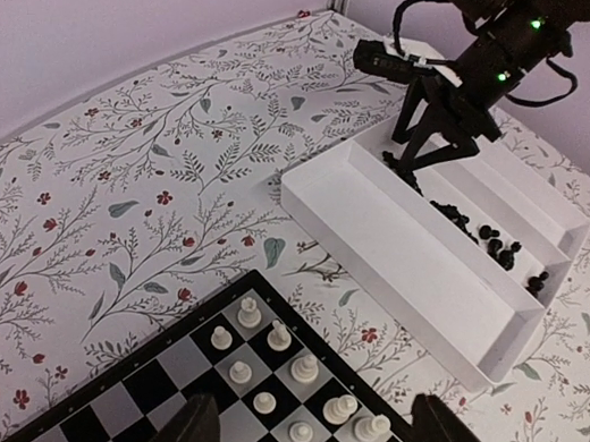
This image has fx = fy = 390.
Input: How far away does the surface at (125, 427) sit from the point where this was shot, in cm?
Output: 23.2 centimeters
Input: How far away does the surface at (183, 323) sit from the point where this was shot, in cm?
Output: 28.6 centimeters
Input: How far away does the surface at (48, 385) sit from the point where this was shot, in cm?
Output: 25.4 centimeters
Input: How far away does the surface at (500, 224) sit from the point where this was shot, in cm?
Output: 39.2 centimeters
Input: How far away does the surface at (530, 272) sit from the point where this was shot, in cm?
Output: 35.4 centimeters
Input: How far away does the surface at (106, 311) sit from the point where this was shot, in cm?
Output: 30.0 centimeters
